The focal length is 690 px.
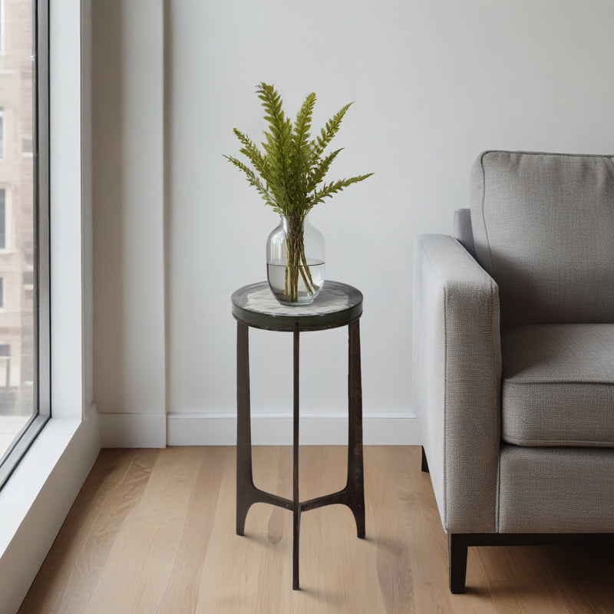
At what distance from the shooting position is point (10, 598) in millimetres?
1417

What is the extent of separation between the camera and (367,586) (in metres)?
1.56

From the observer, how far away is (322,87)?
7.11ft

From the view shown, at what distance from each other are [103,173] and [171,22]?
509 mm

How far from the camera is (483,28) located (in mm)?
2143

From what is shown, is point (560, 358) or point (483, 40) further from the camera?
point (483, 40)

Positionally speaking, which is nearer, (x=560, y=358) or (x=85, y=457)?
(x=560, y=358)

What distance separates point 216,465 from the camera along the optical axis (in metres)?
2.17

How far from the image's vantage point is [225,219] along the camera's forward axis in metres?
2.24

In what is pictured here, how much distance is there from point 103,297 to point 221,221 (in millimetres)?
451

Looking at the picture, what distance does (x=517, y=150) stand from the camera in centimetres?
221

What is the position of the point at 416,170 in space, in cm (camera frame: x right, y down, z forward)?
(35, -44, 222)

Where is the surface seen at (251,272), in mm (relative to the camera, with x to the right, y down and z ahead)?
(-182, -112, 2268)

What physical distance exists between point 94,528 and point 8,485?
268 mm

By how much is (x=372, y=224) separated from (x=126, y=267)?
803mm

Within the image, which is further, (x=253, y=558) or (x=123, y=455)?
(x=123, y=455)

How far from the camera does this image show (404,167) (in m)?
2.22

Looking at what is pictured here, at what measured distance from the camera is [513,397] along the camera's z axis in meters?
1.44

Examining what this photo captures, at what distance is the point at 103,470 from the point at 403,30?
5.37 ft

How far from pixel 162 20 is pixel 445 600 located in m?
1.78

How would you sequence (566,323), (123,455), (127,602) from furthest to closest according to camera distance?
(123,455) > (566,323) > (127,602)

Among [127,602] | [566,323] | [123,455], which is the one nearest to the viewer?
[127,602]

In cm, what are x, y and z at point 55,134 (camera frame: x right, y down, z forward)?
(-70, -48, 194)
